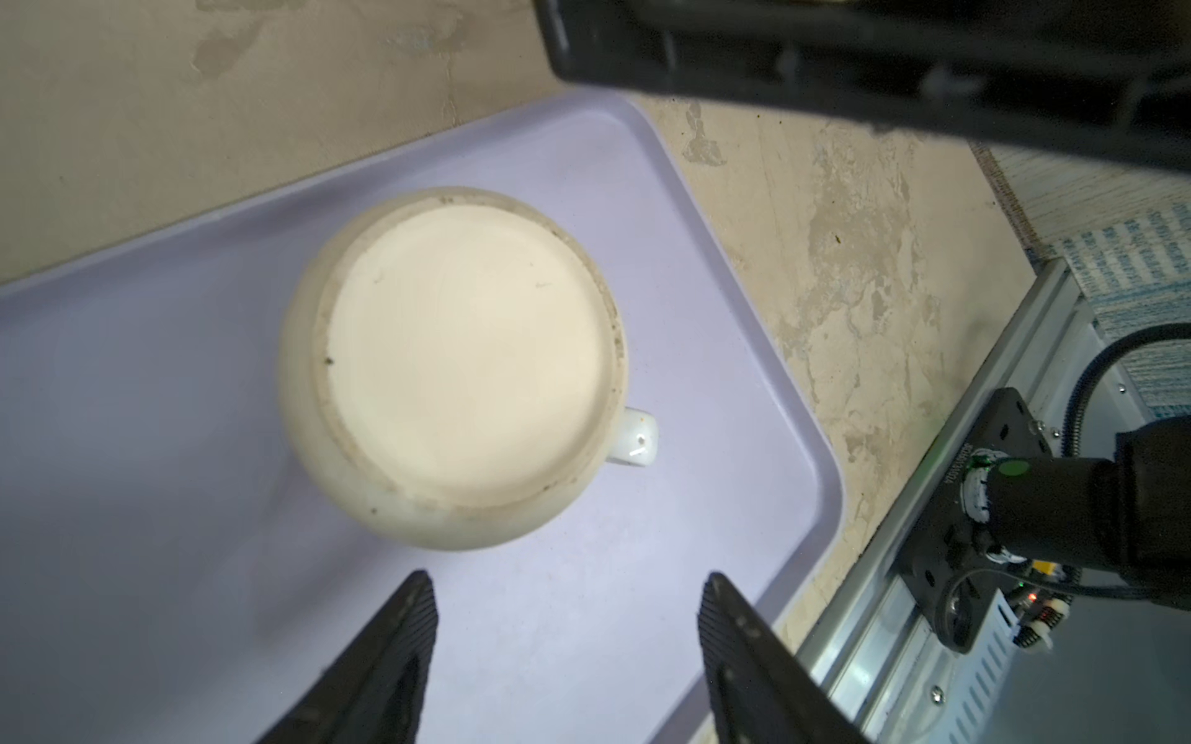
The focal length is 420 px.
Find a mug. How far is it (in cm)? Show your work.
Position in the image: (453, 358)
Endpoints: (366, 211), (536, 527)
Size in the image = √((536 - 366)² + (527 - 211)²) = 359 px
True size ≈ 7.5 cm
Distance from the camera = focal length · true size / size in the image = 420 · 7.5 / 359 = 8.8 cm
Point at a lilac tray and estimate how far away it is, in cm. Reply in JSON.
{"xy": [188, 580], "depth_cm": 13.8}
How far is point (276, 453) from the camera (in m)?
0.153
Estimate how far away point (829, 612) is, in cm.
23.9
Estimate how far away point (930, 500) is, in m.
0.282
